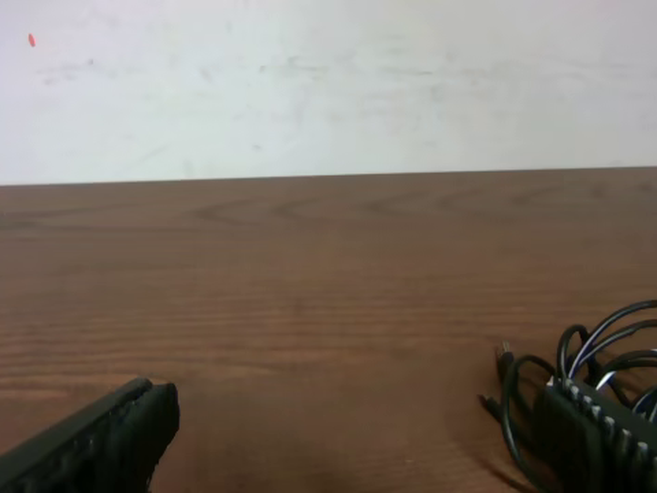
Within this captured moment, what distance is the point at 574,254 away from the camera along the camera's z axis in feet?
1.52

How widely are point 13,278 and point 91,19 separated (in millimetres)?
288

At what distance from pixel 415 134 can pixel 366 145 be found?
7.2 cm

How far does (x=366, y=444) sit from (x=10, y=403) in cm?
22.9

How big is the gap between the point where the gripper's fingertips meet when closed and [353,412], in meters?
0.21

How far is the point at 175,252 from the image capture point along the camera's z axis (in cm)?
45.3

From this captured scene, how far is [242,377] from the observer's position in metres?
0.32

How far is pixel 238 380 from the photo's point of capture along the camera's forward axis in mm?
315

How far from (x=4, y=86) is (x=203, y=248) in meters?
0.30

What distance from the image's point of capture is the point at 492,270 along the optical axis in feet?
1.43

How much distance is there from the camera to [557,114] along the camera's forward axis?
2.071ft

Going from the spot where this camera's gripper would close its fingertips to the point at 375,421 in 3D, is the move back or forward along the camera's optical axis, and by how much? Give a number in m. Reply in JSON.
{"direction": "forward", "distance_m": 0.190}

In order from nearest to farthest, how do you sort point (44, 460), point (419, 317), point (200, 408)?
point (44, 460) < point (200, 408) < point (419, 317)

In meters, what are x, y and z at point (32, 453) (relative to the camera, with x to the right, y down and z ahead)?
(-0.042, 0.030, 0.066)

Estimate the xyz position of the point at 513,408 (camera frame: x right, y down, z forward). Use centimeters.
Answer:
(12.5, 10.9, 29.1)

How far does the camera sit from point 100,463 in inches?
2.72

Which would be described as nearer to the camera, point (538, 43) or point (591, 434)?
point (591, 434)

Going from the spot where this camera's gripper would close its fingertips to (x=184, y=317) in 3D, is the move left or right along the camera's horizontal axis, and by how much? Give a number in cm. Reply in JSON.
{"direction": "left", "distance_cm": 12.2}

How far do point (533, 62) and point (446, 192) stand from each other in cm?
21.6

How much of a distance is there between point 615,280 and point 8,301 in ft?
1.81

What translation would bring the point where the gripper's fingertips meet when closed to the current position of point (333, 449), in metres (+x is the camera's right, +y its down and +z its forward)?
(-0.002, 0.089, 0.173)

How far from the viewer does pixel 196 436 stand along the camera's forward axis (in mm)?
277

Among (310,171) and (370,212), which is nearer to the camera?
(370,212)

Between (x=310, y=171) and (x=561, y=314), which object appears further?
(x=310, y=171)

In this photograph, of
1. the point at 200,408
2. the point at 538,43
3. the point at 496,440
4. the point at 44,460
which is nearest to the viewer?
the point at 44,460

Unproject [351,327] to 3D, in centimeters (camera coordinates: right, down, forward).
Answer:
(1.9, 6.6, 36.1)

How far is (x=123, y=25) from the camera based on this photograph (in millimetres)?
504
